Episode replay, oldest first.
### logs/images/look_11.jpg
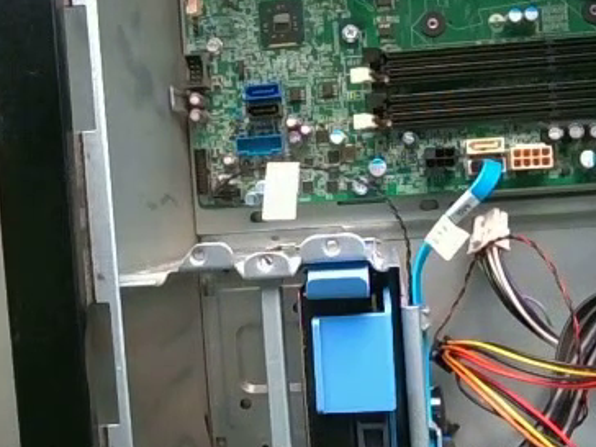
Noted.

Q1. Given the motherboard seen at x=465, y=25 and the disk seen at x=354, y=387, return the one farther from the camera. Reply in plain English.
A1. The motherboard is more distant.

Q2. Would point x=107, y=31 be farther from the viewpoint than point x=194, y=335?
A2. no

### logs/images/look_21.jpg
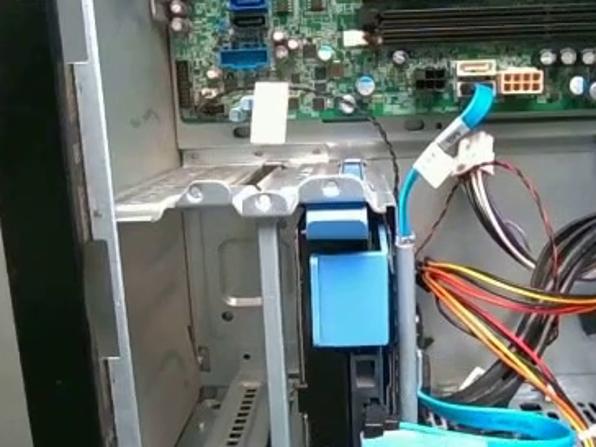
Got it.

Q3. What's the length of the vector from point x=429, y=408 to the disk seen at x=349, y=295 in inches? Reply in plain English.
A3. It's about 3.5 inches.

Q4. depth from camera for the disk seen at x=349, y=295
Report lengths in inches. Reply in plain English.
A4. About 7.0 inches.

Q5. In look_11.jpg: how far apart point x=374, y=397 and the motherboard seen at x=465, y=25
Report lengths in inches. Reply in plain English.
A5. I'd say 7.8 inches.

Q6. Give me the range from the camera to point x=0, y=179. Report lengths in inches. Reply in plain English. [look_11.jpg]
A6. It's 6.5 inches away.

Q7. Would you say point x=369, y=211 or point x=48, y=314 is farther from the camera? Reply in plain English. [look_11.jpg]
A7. Point x=369, y=211 lies farther out.

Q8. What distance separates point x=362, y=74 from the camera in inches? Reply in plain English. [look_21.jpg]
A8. Roughly 11.8 inches.

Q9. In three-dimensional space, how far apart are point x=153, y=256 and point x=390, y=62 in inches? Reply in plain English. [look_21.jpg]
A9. About 5.4 inches.

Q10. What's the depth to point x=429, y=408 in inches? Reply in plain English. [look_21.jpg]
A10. It's roughly 9.4 inches from the lens.

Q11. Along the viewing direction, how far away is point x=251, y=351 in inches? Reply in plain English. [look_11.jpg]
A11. About 13.1 inches.

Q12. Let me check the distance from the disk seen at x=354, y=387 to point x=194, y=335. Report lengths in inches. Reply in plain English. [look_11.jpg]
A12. They're about 6.4 inches apart.

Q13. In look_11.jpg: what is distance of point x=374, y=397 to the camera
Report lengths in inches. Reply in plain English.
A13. Around 6.8 inches.

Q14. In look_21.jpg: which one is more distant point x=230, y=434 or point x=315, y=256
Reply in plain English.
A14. The farther one is point x=230, y=434.

